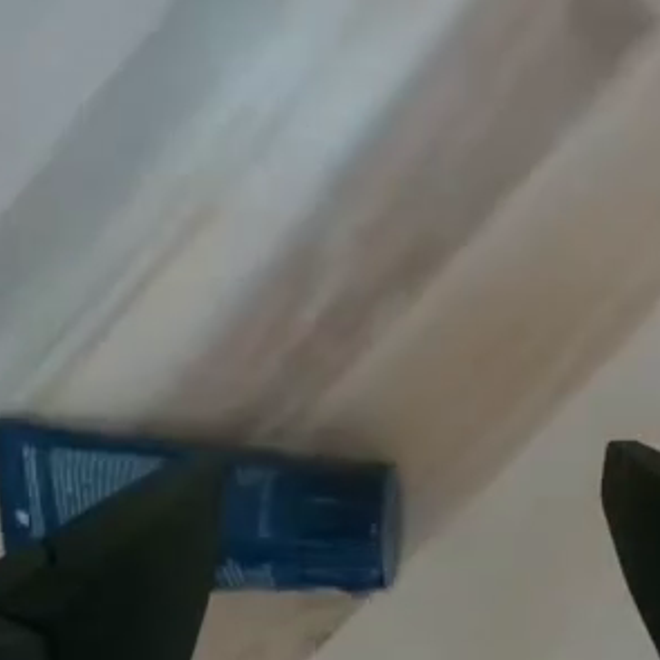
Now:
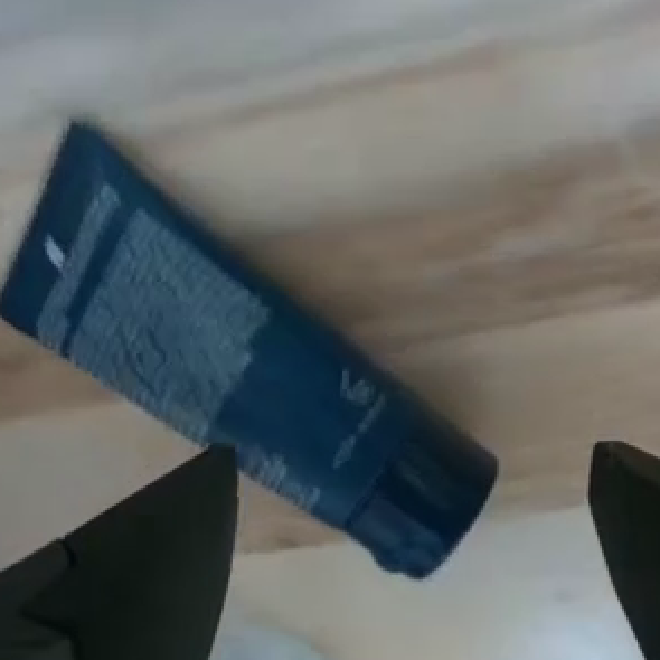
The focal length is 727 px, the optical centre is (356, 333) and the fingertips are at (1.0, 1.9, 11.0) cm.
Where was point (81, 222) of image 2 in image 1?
[26, 485]
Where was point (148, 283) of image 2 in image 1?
[85, 494]
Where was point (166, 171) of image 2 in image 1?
[62, 414]
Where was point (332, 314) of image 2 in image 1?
[229, 438]
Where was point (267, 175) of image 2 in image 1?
[126, 373]
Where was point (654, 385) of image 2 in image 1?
[471, 346]
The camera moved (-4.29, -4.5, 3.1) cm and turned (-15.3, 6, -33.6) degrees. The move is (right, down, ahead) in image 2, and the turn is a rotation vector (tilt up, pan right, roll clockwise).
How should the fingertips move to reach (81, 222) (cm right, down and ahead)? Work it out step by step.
Same point in image 1: (26, 485)
Lens distortion: small
Without the rotation = (26, 485) rotated by (15.3, -6, 33.6) degrees = (-48, 57)
Parallax in y = 57 − 222 = -165 px
Pixels from centre = 57 − 333 = -276 px
Depth = (focal length × move down − pixels from centre × move ahead) ÷ parallax = (727 × (-4.5) − (-276) × 3.1) ÷ (-165) = (-3271.5 − (-855.6)) ÷ (-165) = -2415.9 ÷ (-165) = 14.6 cm
Right of the camera = (x − centre x) × depth ÷ focal length = (81 − 356) × 14.6 ÷ 727 = -5.5 cm
Down from the camera = (y − centre y) × depth ÷ focal length = (222 − 333) × 14.6 ÷ 727 = -2.2 cm
Offset = (right, down, depth) − fingertips = (-5.5, -2.2, 14.6) − (1.0, 1.9, 11.0) = (-6.5, -4.1, 3.6) cm
Between the fingers? no
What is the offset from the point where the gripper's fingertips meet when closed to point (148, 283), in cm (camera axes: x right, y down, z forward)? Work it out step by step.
Same point in image 1: (85, 494)
Lens distortion: small
Without the rotation = (85, 494) rotated by (15.3, -6, 33.6) degrees = (6, 103)
Parallax in y = 103 − 283 = -180 px
Pixels from centre = 103 − 333 = -230 px
Depth = (focal length × move down − pixels from centre × move ahead) ÷ parallax = (727 × (-4.5) − (-230) × 3.1) ÷ (-180) = (-3271.5 − (-713)) ÷ (-180) = -2558.5 ÷ (-180) = 14.2 cm
Right of the camera = (x − centre x) × depth ÷ focal length = (148 − 356) × 14.2 ÷ 727 = -4.1 cm
Down from the camera = (y − centre y) × depth ÷ focal length = (283 − 333) × 14.2 ÷ 727 = -1.0 cm
Offset = (right, down, depth) − fingertips = (-4.1, -1.0, 14.2) − (1.0, 1.9, 11.0) = (-5.1, -2.9, 3.2) cm
Between the fingers? no
